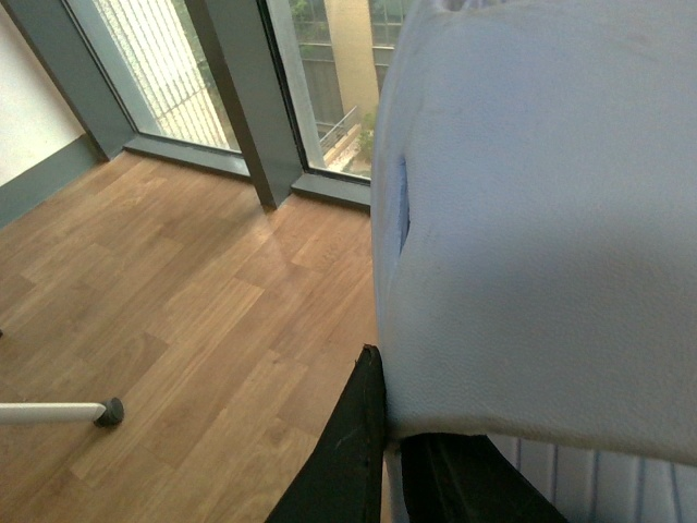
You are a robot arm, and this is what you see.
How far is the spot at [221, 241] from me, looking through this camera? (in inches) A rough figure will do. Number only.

47

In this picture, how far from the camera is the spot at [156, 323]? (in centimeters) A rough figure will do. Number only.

101

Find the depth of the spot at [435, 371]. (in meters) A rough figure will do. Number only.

0.07

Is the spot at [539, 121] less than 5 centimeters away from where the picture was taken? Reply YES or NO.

NO.

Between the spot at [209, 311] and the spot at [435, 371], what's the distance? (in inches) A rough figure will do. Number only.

40

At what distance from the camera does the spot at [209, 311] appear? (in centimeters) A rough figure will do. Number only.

102

